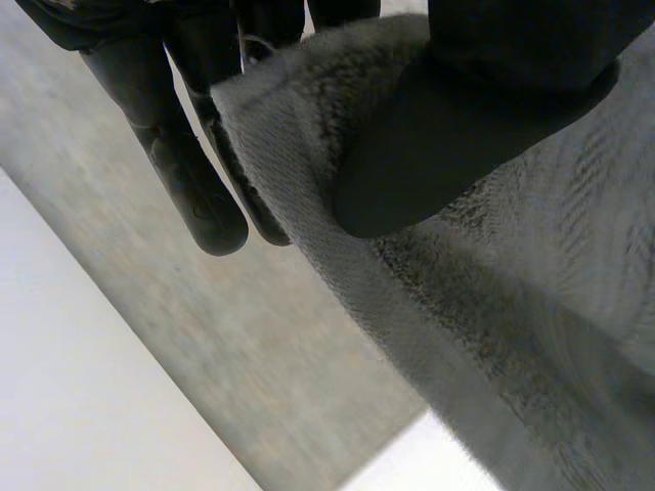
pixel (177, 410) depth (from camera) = 64.5 centimetres
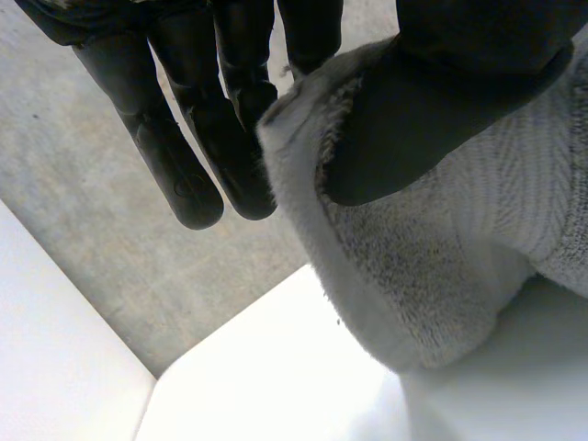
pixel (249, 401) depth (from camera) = 39.2 centimetres
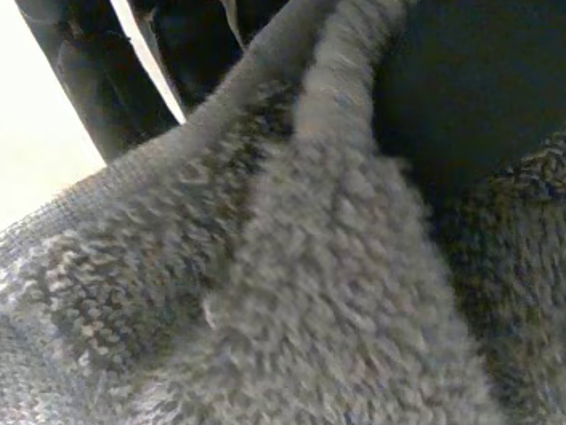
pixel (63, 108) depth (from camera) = 57.4 centimetres
